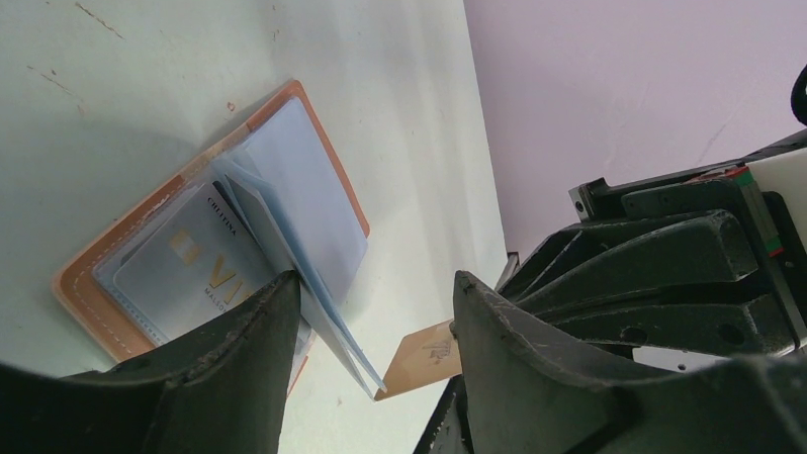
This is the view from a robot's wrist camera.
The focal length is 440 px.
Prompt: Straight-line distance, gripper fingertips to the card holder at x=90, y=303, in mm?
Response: The card holder at x=90, y=303 lies roughly 88 mm from the fingertips.

